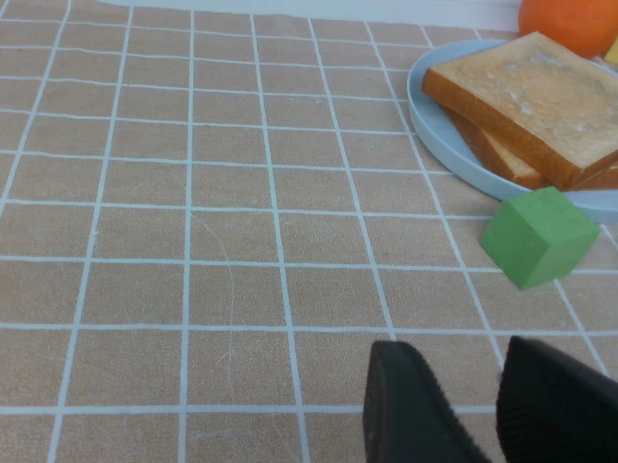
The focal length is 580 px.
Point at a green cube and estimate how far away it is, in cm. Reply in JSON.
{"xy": [539, 236], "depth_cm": 27.7}
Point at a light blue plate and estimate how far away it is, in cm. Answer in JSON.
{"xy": [430, 131], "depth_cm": 35.1}
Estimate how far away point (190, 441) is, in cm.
22.2
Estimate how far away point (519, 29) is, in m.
0.485
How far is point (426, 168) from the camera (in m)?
0.356
